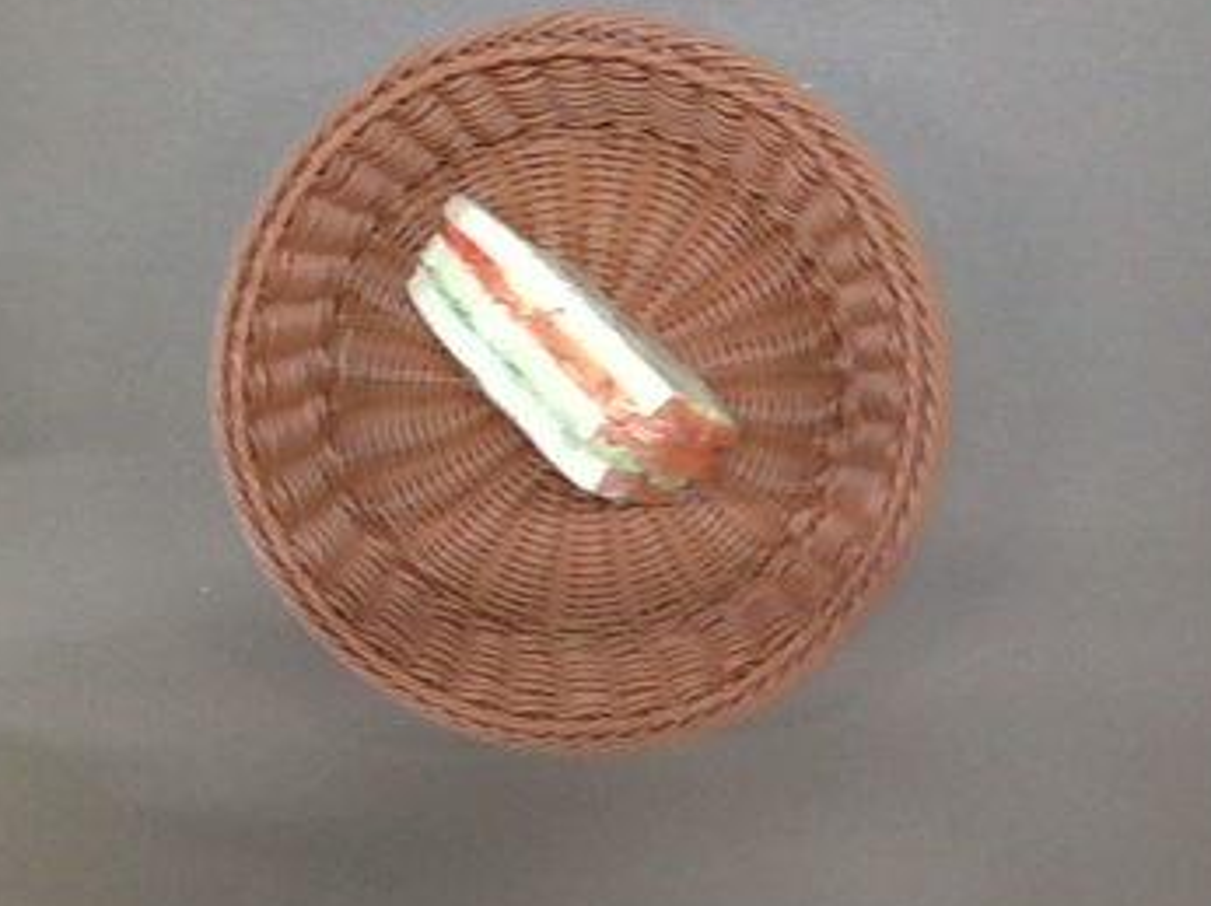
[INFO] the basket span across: 11 inches
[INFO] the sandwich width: 2 inches
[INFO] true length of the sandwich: 5 inches
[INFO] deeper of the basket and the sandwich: the basket
